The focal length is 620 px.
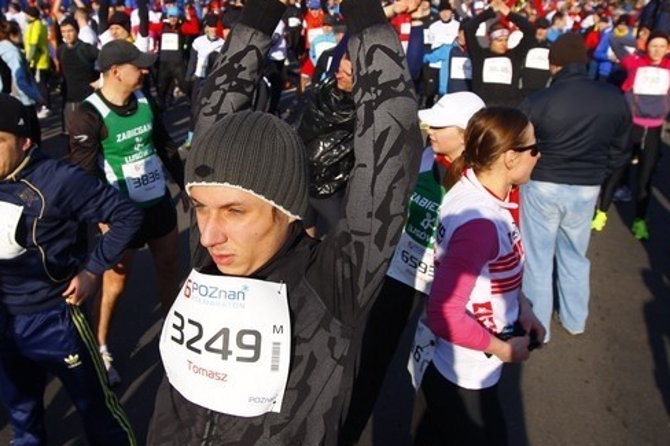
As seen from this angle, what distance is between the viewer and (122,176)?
392 centimetres

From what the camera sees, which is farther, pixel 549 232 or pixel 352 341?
pixel 549 232

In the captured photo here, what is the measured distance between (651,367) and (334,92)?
2984mm

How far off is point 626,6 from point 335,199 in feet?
104

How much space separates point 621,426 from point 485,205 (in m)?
2.29

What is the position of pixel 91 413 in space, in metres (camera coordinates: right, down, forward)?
(-1.11, 0.87, 2.79)

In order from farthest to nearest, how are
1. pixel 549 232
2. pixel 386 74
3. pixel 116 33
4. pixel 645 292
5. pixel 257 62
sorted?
pixel 116 33
pixel 645 292
pixel 549 232
pixel 257 62
pixel 386 74

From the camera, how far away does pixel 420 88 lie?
43.0ft

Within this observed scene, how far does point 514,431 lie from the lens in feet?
12.4

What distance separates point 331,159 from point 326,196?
8.9 inches

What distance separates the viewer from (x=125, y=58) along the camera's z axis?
3.67m

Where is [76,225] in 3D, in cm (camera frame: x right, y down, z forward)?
(-122, 1, 284)

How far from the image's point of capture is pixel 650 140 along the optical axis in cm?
701

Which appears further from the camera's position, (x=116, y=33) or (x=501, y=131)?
(x=116, y=33)

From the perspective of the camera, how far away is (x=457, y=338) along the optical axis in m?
2.25

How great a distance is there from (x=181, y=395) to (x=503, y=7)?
370 inches

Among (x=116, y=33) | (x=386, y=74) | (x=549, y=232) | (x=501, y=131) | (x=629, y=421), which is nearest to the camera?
(x=386, y=74)

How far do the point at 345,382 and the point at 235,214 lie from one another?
0.49 metres

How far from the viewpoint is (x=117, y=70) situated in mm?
3708

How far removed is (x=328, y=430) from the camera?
1478 mm

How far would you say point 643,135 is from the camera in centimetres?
699

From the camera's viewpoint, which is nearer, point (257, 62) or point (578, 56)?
point (257, 62)

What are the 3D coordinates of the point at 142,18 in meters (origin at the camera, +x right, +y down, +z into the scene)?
(-3.39, -3.60, 10.60)
